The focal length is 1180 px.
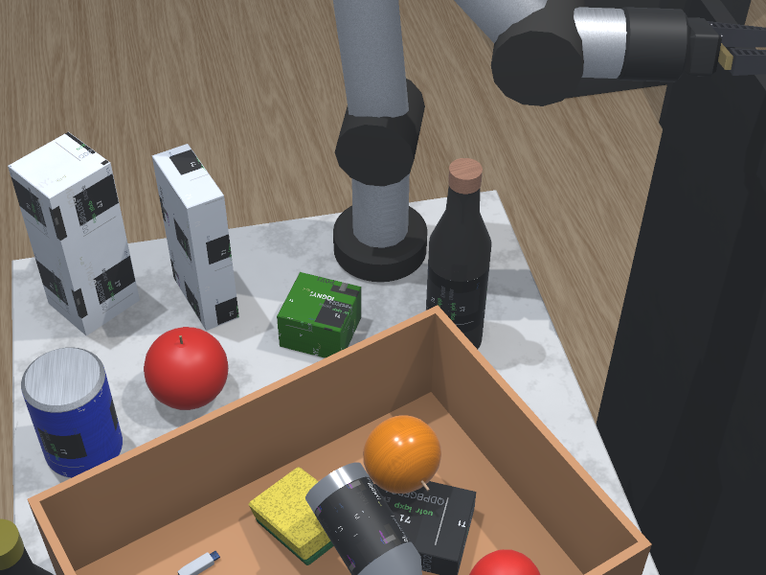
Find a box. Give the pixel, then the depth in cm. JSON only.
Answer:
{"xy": [76, 231], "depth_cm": 113.8}

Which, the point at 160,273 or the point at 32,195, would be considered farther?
the point at 160,273

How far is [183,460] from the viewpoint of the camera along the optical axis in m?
1.024

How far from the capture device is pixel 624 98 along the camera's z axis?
294.9 cm

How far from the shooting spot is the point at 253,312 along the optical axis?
1255 millimetres

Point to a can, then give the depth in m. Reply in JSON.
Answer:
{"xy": [72, 410], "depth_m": 1.034}

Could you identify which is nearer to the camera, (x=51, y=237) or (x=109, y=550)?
(x=109, y=550)

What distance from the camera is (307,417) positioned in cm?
108.7

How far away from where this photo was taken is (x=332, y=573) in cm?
104.0

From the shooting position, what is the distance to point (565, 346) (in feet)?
7.842

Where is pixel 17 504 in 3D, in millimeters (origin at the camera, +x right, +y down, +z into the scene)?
(-337, 200, 1090)

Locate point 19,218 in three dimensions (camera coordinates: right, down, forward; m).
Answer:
(-0.811, -0.153, 2.638)

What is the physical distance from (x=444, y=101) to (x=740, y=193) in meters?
1.766

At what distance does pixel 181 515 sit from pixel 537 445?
33.0 centimetres

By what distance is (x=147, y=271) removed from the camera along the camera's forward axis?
4.251ft

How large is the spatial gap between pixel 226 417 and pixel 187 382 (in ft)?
0.365

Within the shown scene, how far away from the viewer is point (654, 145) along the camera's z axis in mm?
2825

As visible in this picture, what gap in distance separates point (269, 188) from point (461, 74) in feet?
2.079

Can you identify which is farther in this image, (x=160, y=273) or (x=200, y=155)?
(x=200, y=155)
